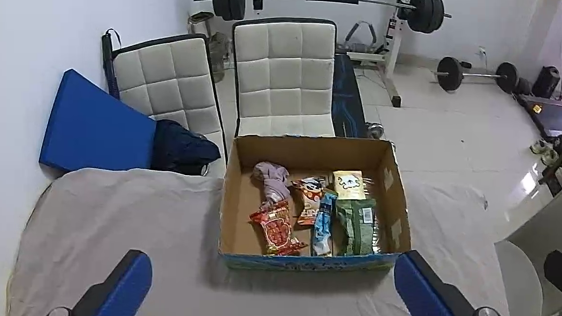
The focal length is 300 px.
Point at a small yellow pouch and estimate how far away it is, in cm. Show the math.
Pixel: (348, 184)
Endpoints: (333, 185), (364, 185)
Apparent span = 364 - 333 = 31 px
True span: about 6.6 cm
Distance = focal length * true span / apparent span = 300 * 6.6 / 31 = 63.9 cm
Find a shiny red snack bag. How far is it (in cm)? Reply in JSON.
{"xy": [277, 233], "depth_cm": 56.5}
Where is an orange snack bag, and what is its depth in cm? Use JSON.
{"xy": [310, 199], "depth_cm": 61.0}
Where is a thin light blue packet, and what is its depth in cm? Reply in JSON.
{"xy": [323, 229], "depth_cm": 57.1}
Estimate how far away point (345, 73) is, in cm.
183.4
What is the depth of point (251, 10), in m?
1.866
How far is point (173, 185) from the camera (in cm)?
65.5
